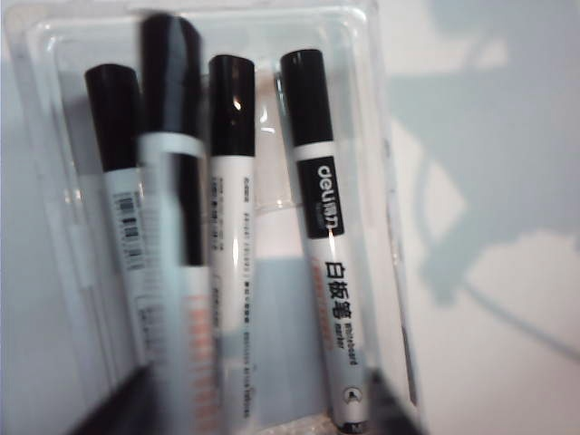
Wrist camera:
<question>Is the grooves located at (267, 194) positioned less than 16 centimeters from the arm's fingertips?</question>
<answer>Yes</answer>
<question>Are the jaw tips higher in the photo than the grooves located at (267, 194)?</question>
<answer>No</answer>
